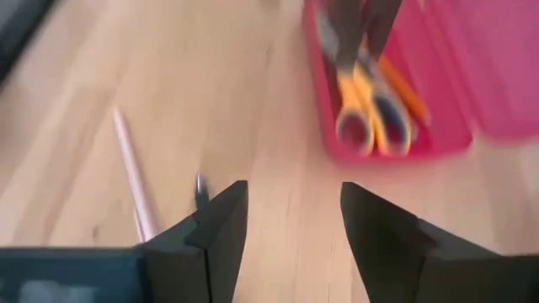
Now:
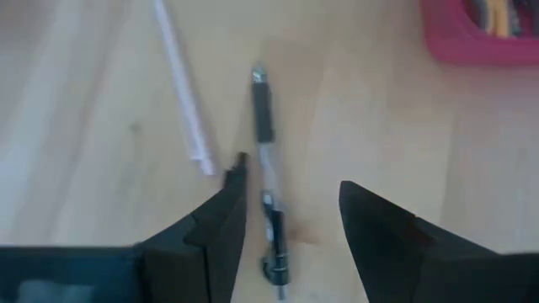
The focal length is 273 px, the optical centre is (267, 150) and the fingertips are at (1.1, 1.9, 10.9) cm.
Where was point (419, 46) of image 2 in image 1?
[319, 152]
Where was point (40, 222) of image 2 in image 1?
out of view
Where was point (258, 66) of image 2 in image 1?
[200, 172]
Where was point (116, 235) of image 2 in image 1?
out of view
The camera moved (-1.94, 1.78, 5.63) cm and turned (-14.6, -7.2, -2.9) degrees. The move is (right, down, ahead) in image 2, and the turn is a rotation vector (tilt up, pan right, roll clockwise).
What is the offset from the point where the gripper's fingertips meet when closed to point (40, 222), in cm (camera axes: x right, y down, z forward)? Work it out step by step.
Same point in image 1: out of view, so can't triangulate
Estimated depth ≈ 15.9 cm
Right of the camera ≈ -13.4 cm
Down from the camera ≈ 4.3 cm
From the fingertips = (right, down, depth) - fingertips = (-13.4, 4.3, 15.9) - (1.1, 1.9, 10.9) = (-14.5, 2.4, 5.0) cm
Between the fingers? no
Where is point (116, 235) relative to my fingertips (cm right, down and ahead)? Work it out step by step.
Same point in image 1: out of view, so can't triangulate
Estimated depth ≈ 16.0 cm
Right of the camera = (x - centre x) × depth / focal length = (116 - 267) × 16.0 / 273 = -8.8 cm
Down from the camera = (y - centre y) × depth / focal length = (235 - 150) × 16.0 / 273 = 5.0 cm
From the fingertips = (right, down, depth) - fingertips = (-8.8, 5.0, 16.0) - (1.1, 1.9, 10.9) = (-9.9, 3.1, 5.1) cm
Between the fingers? no
